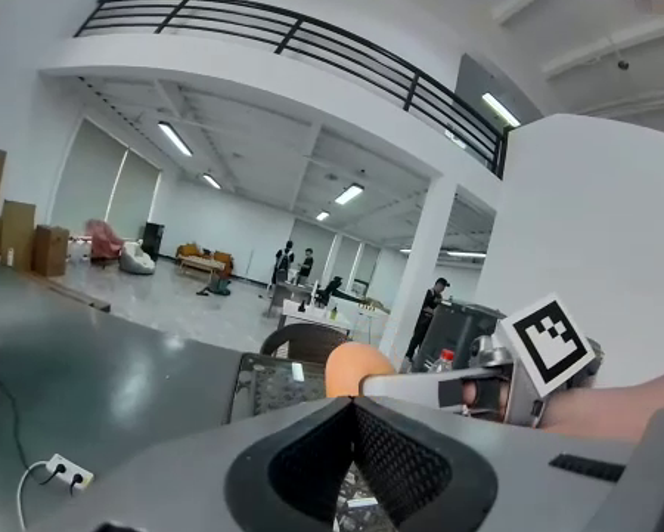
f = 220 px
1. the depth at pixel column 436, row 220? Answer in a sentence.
I'd say 2.16 metres.
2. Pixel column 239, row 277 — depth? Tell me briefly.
5.53 metres from the camera.
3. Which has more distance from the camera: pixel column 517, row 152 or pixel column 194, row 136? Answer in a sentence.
That would be pixel column 194, row 136.
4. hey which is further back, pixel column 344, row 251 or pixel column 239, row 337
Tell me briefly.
pixel column 344, row 251
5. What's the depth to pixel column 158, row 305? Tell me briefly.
Roughly 2.78 metres from the viewpoint.
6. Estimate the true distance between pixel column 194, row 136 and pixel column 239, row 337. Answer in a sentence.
I get 3.38 metres.
